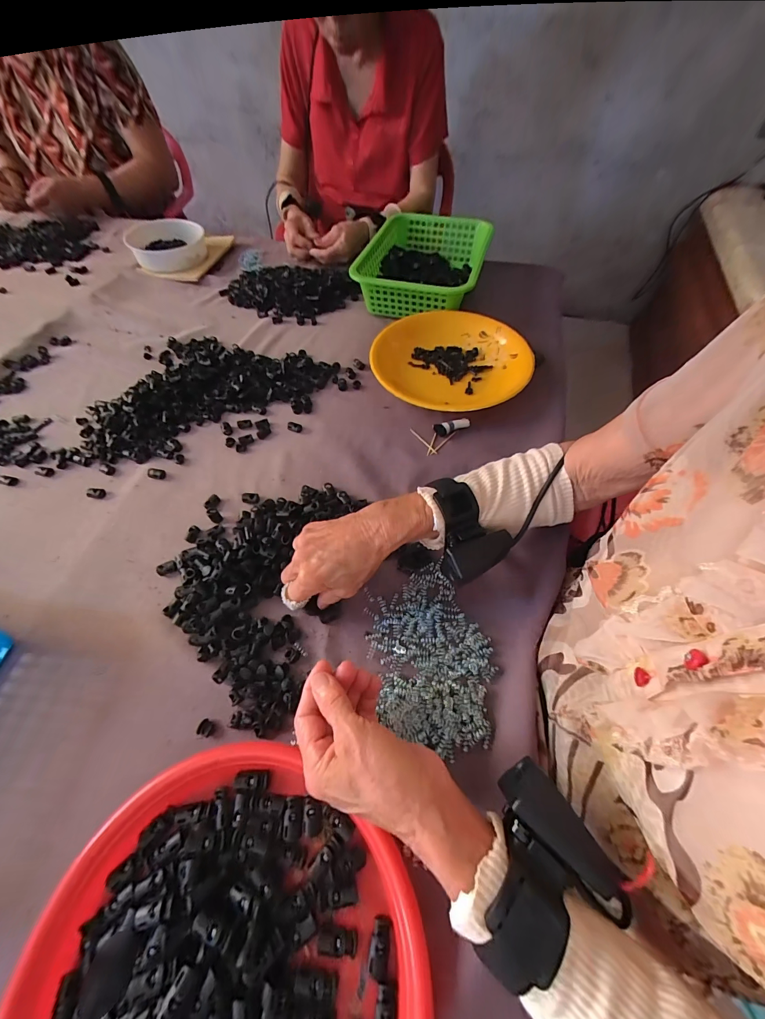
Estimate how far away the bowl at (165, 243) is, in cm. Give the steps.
Edge pixels: (125, 245), (206, 245)
True size ≈ 18.3 cm
Size in pixels = 206 - 125 = 81 px
Focal length ≈ 350 px
Distance from the camera = focal length · true size / size in pixels = 350 · 18.3 / 81 = 79.1 cm
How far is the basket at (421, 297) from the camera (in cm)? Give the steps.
Edge pixels: (349, 266), (482, 266)
True size ≈ 25.9 cm
Size in pixels = 482 - 349 = 133 px
Distance from the camera = focal length · true size / size in pixels = 350 · 25.9 / 133 = 68.2 cm
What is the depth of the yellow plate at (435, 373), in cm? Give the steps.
Edge pixels: (369, 360), (536, 360)
True size ≈ 26.3 cm
Size in pixels = 536 - 369 = 167 px
Distance from the camera = focal length · true size / size in pixels = 350 · 26.3 / 167 = 55.1 cm
